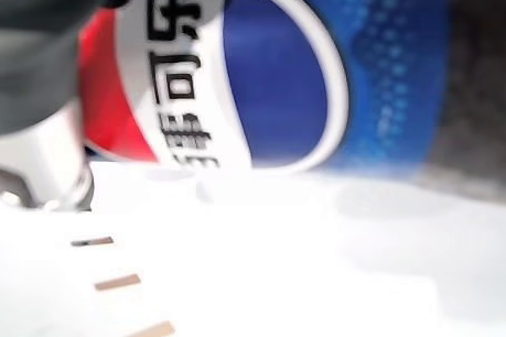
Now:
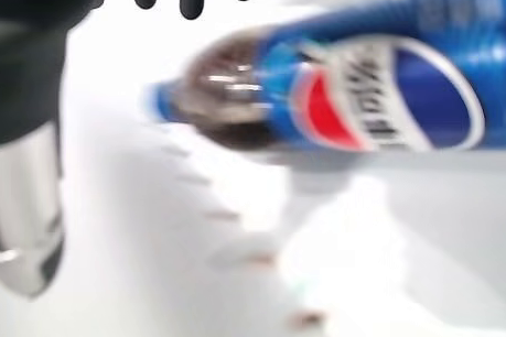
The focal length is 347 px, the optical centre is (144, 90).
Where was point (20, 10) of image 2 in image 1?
on the gripper
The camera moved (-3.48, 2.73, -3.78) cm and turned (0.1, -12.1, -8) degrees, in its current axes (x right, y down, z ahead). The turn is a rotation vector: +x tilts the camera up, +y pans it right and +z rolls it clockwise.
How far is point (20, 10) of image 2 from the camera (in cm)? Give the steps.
Same point in image 1: it moves with the camera, so can't triangulate
Depth: about 6.3 cm
